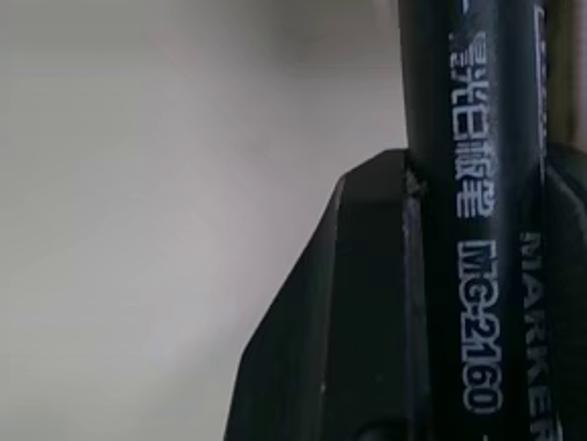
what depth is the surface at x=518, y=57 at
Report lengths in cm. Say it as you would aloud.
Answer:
eight centimetres
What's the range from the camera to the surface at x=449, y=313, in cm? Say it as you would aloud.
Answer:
eight centimetres
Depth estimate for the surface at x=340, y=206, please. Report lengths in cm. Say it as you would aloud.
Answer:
eight centimetres
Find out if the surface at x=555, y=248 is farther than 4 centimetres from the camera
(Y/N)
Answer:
Y
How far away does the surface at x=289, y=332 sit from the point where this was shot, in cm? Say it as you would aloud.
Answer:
seven centimetres
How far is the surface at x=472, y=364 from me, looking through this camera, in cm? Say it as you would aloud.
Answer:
eight centimetres
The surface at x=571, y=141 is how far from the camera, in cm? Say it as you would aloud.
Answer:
nine centimetres
